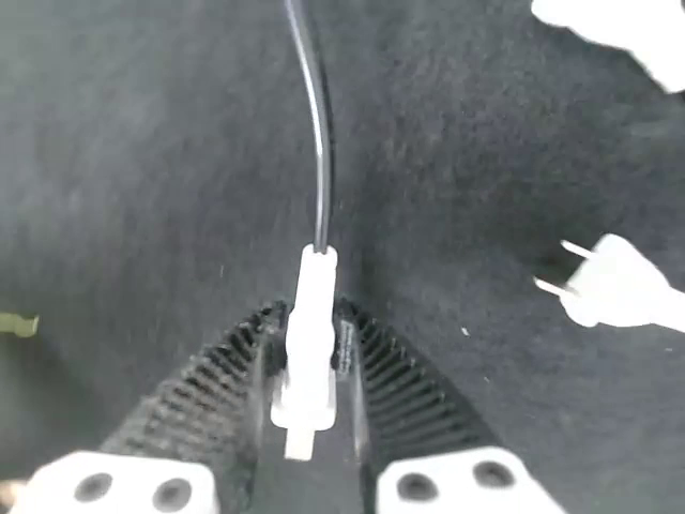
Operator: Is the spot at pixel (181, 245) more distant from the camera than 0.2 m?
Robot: No
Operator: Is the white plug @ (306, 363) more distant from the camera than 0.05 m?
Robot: Yes
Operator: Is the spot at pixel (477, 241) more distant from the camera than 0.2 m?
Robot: No
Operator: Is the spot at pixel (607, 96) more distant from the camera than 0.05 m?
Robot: Yes
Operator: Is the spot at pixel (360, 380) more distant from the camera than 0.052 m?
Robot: Yes
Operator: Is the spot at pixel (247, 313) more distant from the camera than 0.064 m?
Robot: Yes
